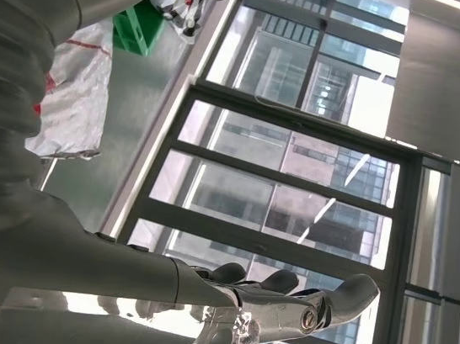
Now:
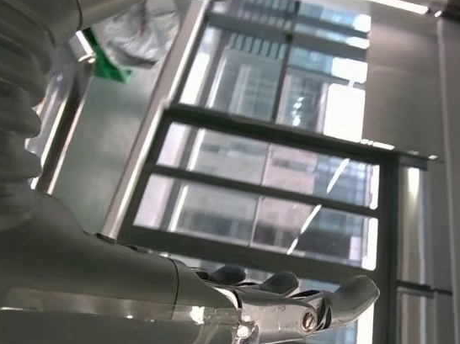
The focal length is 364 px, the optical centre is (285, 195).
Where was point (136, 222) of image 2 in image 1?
[152, 194]
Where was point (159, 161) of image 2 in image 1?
[180, 137]
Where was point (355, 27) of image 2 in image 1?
[393, 19]
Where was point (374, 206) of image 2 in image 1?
[390, 204]
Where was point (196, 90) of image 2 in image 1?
[224, 69]
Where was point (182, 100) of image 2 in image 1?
[209, 78]
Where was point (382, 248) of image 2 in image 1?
[394, 248]
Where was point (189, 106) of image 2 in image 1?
[215, 84]
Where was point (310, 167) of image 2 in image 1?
[330, 158]
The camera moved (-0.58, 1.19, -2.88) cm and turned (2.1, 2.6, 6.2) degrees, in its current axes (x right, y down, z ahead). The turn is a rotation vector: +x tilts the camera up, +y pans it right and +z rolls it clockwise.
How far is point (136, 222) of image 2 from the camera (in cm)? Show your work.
Same point in image 1: (152, 194)
Lens distortion: small
Corrected for the turn = (152, 194) rotated by (-2.1, -2.6, -6.2) degrees = (134, 223)
Shift in x = 134 - 136 = -2 px, too small to triangulate
Depth ≈ 265.8 cm
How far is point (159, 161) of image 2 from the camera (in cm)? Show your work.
Same point in image 1: (180, 137)
Lens distortion: small
Corrected for the turn = (180, 137) rotated by (-2.1, -2.6, -6.2) degrees = (157, 163)
Shift in x = 157 - 159 = -2 px, too small to triangulate
Depth ≈ 281.0 cm
